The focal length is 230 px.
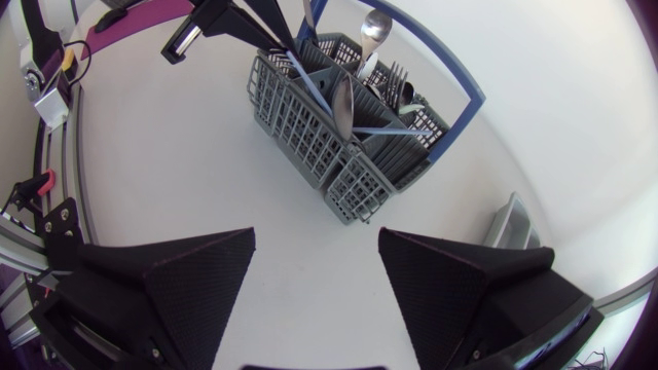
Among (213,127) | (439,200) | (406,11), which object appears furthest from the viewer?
(406,11)

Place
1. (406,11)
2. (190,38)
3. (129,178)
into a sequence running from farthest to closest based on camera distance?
(406,11)
(129,178)
(190,38)

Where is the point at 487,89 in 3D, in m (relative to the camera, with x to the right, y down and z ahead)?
(0.498, -0.247, 0.528)

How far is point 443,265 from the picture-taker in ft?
0.192

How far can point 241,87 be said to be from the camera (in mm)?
357

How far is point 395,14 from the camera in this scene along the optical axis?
0.164m

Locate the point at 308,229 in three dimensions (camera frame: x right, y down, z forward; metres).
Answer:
(-0.013, 0.069, 0.278)

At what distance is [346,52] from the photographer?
1.012 ft

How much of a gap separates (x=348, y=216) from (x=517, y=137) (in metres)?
0.624

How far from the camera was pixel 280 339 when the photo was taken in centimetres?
20.6

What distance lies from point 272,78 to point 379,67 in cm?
14.8

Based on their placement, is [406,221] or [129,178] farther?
[406,221]

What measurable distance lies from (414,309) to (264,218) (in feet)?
0.732

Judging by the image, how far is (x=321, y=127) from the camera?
0.216 meters

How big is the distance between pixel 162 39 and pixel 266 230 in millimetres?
485

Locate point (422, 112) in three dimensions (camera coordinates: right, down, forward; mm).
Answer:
(137, -81, 284)

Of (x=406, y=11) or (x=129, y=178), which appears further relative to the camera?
(x=406, y=11)

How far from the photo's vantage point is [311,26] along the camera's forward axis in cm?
24.1

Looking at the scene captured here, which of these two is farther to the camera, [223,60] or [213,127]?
[223,60]

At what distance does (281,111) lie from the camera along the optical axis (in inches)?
9.85

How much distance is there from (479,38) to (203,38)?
720mm

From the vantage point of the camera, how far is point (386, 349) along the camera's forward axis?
223mm

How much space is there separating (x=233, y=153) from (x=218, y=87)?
13.6 cm
